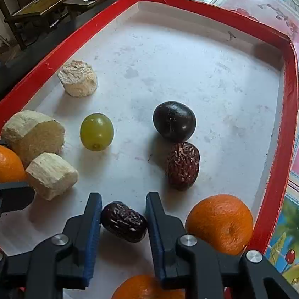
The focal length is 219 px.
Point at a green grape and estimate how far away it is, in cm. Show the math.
Pixel: (96, 132)
Edges: (96, 113), (96, 151)
Size in the image = 151 - 113 = 38 px
Actual size ≈ 2.6 cm
Distance from the camera = focal length * actual size / size in the image = 219 * 2.6 / 38 = 15.0 cm
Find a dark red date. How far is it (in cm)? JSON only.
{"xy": [124, 221], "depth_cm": 10.9}
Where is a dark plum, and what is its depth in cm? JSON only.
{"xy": [173, 121], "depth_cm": 13.5}
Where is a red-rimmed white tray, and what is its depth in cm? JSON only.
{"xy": [290, 110], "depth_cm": 12.8}
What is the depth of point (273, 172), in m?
0.11
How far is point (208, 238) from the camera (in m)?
0.09
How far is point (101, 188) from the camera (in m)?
0.14
